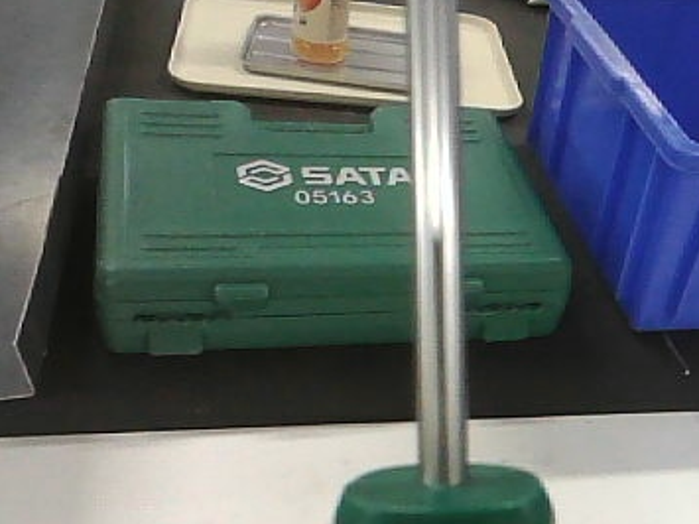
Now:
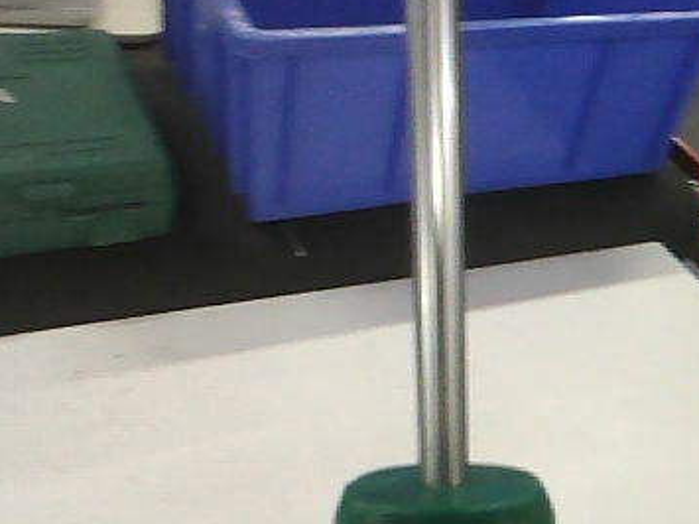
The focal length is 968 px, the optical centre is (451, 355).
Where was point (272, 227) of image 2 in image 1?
[655, 338]
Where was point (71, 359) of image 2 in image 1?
hidden
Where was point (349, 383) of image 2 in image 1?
out of view
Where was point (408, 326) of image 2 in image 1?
out of view
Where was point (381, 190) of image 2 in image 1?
out of view
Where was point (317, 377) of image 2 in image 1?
out of view
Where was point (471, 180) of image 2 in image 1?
out of view
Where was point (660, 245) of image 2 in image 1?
out of view
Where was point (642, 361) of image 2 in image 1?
out of view
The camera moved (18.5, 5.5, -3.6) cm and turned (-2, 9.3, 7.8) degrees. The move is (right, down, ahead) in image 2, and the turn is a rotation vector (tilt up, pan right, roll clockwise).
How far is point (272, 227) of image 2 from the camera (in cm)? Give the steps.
Match in image 1: (655, 338)
Lens distortion: small
With the camera's turn undone = (655, 338) rotated by (2, -9.3, -7.8) degrees = (489, 288)
Parallax in x = 489 − 272 = 217 px
Pixels from centre = 489 − 451 = 38 px
Depth = (focal length × move right − pixels from centre × move ahead) ÷ parallax = (968 × 18.5 − 38 × (-3.6)) ÷ 217 = (17908 − (-136.8)) ÷ 217 = 18044.8 ÷ 217 = 83.2 cm
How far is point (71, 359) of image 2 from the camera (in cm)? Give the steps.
Match in image 1: hidden, so can't triangulate
Depth by eye ≈ 73.4 cm
